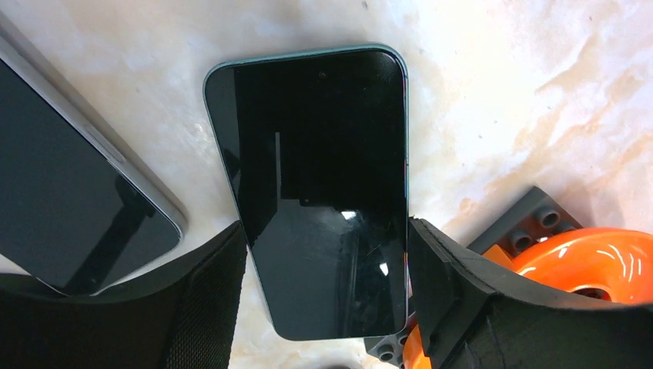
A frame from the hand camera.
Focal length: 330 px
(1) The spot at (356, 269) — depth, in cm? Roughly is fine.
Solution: 16 centimetres
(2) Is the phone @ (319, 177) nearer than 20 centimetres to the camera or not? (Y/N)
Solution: Y
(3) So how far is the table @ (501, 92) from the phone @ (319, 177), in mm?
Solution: 82 millimetres
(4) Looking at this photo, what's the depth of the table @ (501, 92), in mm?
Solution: 135 millimetres
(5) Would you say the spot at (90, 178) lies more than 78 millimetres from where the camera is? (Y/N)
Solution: Y
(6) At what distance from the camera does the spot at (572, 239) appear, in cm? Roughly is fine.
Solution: 14 centimetres
